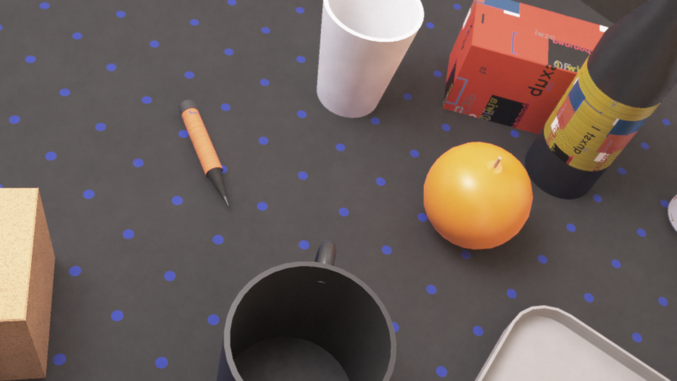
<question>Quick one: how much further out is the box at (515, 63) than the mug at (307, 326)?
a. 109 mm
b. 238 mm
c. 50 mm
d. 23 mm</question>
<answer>a.</answer>
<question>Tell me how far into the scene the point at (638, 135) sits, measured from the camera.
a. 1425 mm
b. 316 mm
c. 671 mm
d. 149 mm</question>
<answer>c.</answer>
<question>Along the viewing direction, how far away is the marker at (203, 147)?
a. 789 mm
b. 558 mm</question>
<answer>b.</answer>
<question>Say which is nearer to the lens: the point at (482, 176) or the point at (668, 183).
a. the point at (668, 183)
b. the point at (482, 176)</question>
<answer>b.</answer>
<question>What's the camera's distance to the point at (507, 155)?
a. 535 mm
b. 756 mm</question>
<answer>a.</answer>
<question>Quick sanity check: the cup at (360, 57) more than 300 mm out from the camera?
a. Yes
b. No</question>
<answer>a.</answer>
